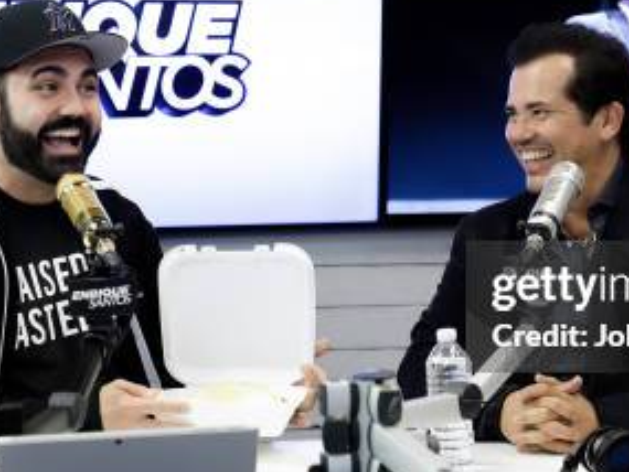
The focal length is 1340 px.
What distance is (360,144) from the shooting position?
431 centimetres

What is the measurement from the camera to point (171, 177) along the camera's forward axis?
4.25 meters

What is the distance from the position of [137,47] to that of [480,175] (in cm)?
118

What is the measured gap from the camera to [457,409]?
6.78ft

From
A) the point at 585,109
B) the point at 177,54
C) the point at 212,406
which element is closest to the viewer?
the point at 212,406

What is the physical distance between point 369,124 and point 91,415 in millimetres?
2008

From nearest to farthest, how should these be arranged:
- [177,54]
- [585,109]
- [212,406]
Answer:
1. [212,406]
2. [585,109]
3. [177,54]

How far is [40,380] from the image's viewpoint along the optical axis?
9.24 ft

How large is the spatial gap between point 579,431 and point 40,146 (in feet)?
4.17

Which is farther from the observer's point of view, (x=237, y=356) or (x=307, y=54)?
(x=307, y=54)

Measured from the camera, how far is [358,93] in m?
4.28

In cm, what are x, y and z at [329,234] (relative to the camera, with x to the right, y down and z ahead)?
(5, 0, 440)

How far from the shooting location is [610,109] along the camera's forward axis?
3.07m

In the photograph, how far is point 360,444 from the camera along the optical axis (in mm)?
1828

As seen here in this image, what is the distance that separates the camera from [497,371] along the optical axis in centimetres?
282

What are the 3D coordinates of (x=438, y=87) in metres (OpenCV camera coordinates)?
(0.40, -0.48, 4.30)

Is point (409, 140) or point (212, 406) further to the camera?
point (409, 140)

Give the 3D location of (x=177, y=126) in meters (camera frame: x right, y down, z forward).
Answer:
(-0.43, -0.34, 4.23)

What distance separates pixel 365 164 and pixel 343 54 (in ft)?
1.19

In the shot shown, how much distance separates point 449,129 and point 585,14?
0.58 metres

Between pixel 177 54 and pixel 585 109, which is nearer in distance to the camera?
pixel 585 109

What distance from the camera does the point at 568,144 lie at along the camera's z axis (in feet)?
10.0

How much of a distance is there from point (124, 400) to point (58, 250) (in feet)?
2.04
